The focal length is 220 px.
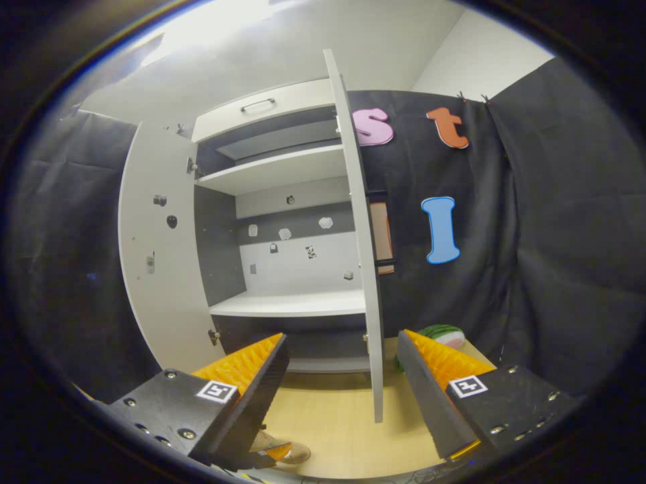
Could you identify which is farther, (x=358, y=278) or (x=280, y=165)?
(x=358, y=278)

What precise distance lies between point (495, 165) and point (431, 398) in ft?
3.683

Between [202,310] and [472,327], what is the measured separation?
45.47 inches

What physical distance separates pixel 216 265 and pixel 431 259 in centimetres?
82.7

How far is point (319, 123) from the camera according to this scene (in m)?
0.614

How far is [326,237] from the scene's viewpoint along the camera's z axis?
2.592 feet

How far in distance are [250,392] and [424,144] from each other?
40.61 inches

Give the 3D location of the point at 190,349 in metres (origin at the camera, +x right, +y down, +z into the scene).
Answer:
(-0.373, 0.331, 0.442)

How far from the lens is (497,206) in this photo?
73.1cm

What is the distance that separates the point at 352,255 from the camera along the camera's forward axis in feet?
2.545

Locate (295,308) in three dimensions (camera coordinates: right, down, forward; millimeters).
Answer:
(-80, 215, 584)

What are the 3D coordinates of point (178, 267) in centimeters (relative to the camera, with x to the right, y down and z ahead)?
(-38.6, 7.2, 47.8)

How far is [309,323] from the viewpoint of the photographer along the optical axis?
859 millimetres

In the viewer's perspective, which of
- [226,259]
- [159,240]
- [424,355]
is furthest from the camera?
[226,259]

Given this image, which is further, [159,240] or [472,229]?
[472,229]

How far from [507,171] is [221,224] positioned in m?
1.306

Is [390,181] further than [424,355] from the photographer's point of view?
Yes

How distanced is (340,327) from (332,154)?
0.748 metres

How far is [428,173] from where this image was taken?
794 millimetres

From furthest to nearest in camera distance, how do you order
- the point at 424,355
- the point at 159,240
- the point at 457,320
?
the point at 457,320, the point at 159,240, the point at 424,355

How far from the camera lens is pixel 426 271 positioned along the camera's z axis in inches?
32.40

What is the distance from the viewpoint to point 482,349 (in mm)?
786

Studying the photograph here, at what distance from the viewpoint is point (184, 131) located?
0.919 m
